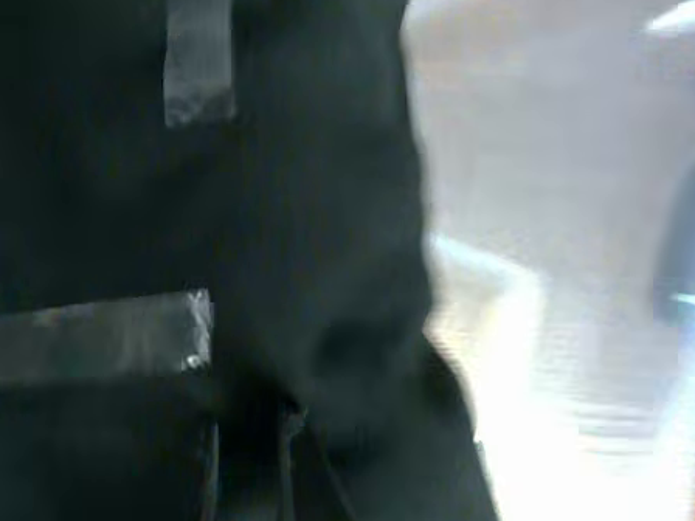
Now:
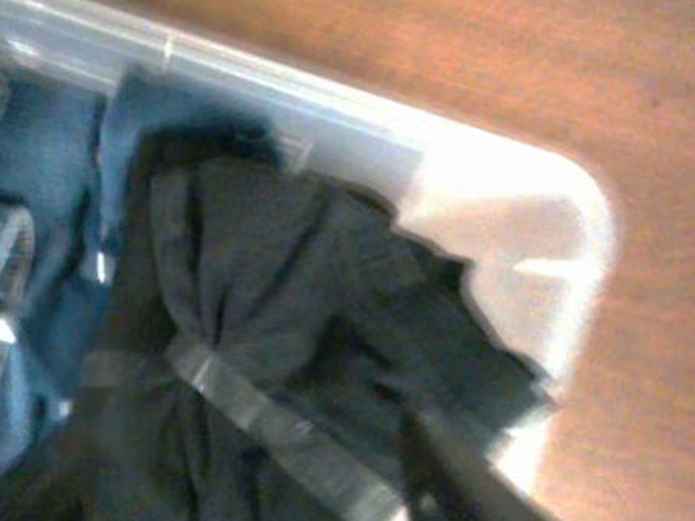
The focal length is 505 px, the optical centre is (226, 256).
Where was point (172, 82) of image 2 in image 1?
out of view
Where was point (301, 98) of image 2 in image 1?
out of view
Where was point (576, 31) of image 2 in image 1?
out of view
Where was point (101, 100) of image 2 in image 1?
out of view
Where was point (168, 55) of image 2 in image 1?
out of view
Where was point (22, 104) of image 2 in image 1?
out of view
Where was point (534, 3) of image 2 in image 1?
out of view
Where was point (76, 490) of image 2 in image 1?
on the gripper
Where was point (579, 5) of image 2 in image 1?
out of view
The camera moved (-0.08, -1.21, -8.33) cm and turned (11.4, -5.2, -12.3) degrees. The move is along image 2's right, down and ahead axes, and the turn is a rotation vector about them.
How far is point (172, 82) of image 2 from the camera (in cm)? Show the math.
In image 1: out of view, so can't triangulate
Depth by eye ≈ 18.2 cm
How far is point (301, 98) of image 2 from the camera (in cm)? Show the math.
In image 1: out of view, so can't triangulate
Depth by eye ≈ 17.1 cm
